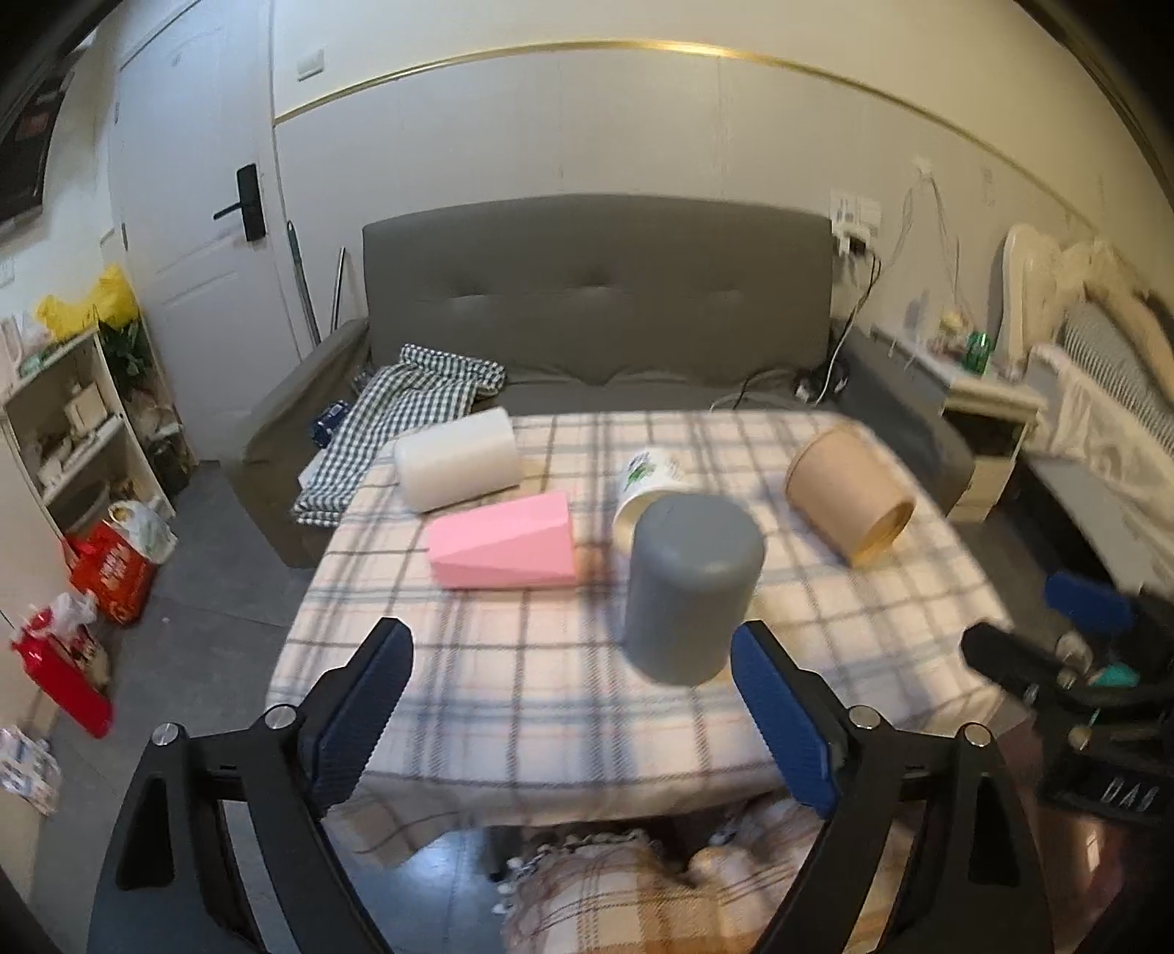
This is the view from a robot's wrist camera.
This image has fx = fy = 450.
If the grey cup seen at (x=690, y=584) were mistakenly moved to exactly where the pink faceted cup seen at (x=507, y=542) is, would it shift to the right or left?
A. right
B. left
B
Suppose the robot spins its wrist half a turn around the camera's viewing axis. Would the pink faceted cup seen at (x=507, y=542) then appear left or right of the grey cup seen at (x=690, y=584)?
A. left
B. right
B
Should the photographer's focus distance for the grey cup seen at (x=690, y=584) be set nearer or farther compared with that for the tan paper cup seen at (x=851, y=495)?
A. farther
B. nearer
B
